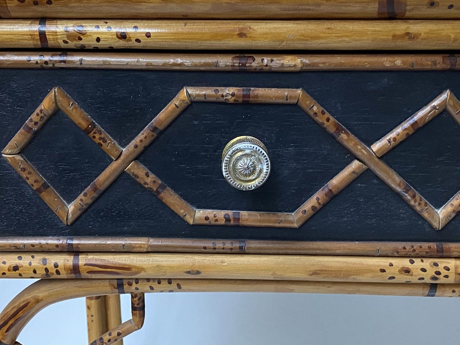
How far does the bamboo cane segment at (369, 159) extend at its longest?

In the real world, the longest dimension of the bamboo cane segment at (369, 159) is about 103 mm.

Is the round brass knob at (245, 162) small enough across to fit a 10 mm opening? Return a boolean.

False

Could you tell me how far apart the bamboo cane segment at (369, 159) and the round brass knob at (245, 162) really are?

A string stretched from the bamboo cane segment at (369, 159) to the round brass knob at (245, 162) would measure 69 mm.

